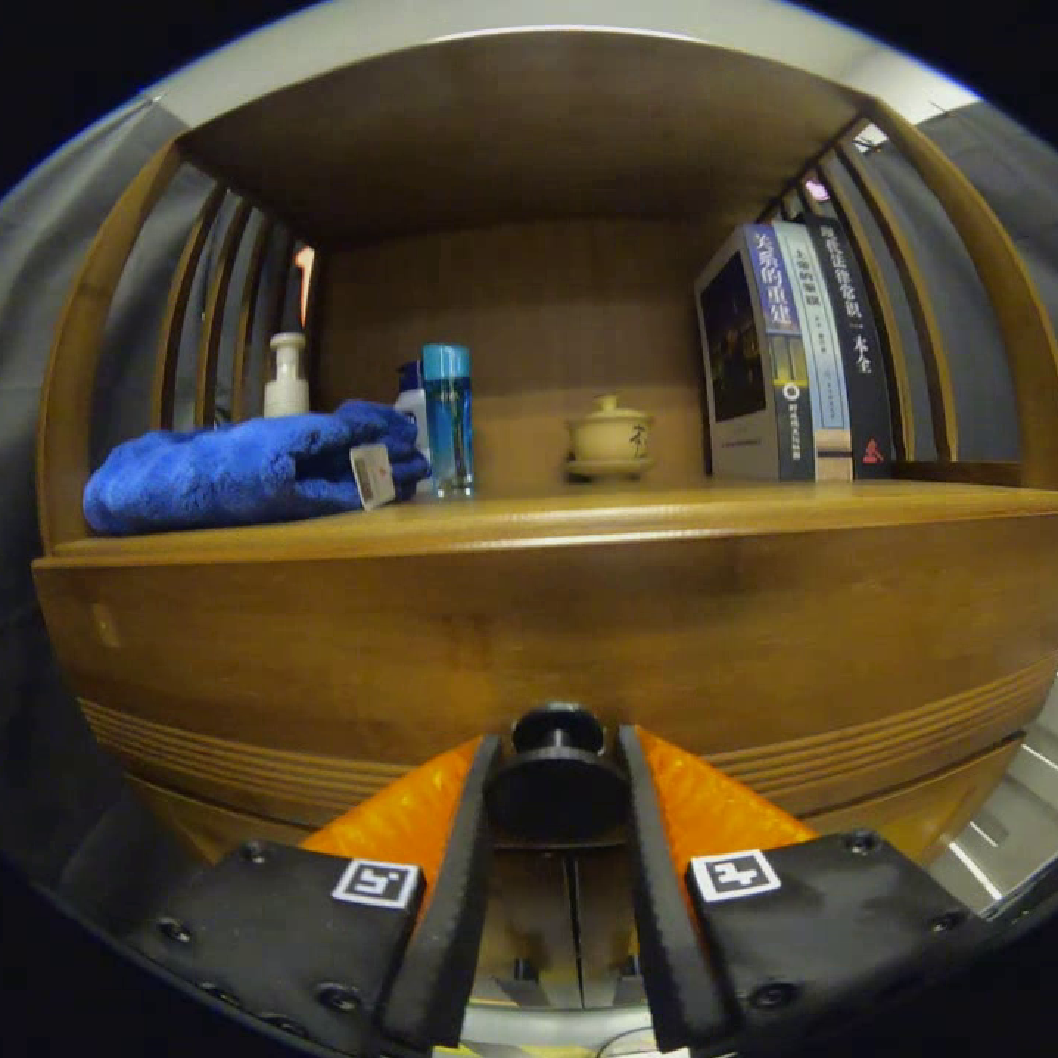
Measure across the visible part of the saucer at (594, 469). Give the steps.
Real size ≈ 7.3 cm
Opposite edges: (566, 468), (647, 468)
Apparent size = 647 − 566 = 81 px
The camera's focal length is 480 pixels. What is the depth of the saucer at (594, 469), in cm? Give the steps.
Distance = focal length × real size / apparent size = 480 × 7.3 / 81 = 43.3 cm
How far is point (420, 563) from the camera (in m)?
0.14
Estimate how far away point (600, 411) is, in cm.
42.7
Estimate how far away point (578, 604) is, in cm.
14.5
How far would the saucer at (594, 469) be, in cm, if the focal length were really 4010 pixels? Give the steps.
Distance = focal length × real size / apparent size = 4010 × 7.3 / 81 = 361.4 cm
